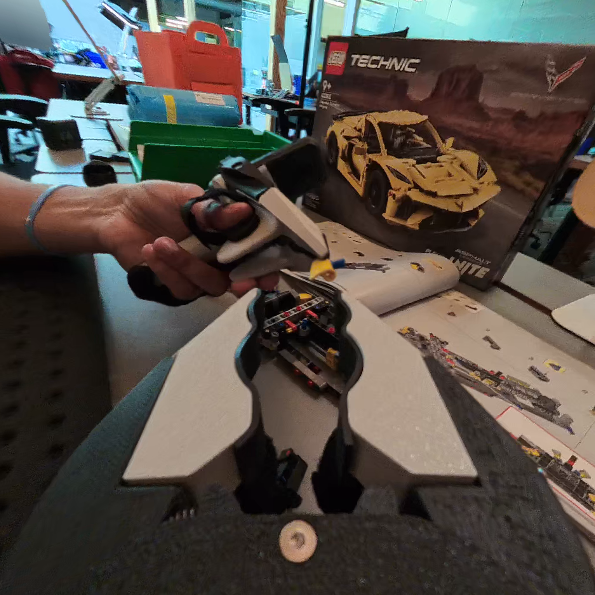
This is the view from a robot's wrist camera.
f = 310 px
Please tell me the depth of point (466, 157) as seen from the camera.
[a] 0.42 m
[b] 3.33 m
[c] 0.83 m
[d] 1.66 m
[a]
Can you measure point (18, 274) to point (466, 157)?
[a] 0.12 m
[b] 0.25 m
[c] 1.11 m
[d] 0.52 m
[d]
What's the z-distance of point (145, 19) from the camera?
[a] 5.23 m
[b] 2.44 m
[a]
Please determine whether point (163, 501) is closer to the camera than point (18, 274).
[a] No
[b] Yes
[b]
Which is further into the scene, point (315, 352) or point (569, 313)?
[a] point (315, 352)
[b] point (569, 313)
[b]
